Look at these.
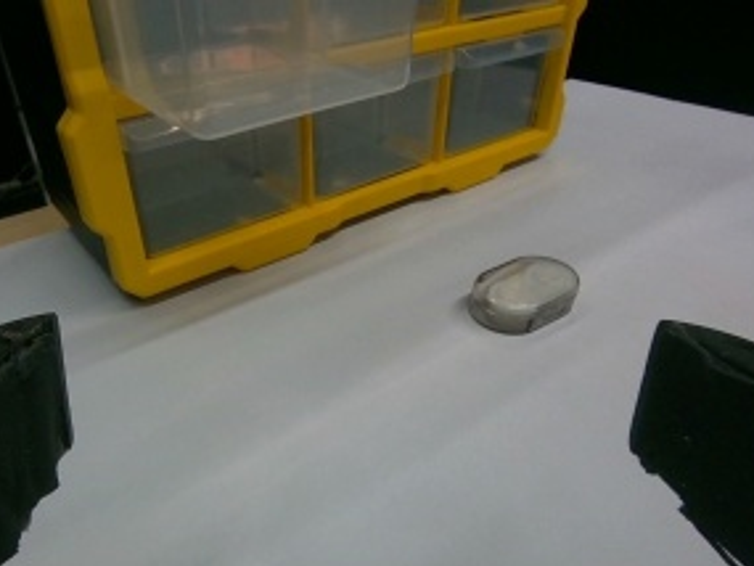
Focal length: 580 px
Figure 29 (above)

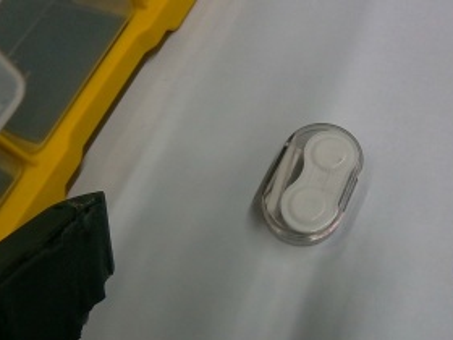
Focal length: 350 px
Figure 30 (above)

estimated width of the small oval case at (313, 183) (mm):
40
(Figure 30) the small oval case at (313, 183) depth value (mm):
172
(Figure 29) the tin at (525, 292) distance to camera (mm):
309
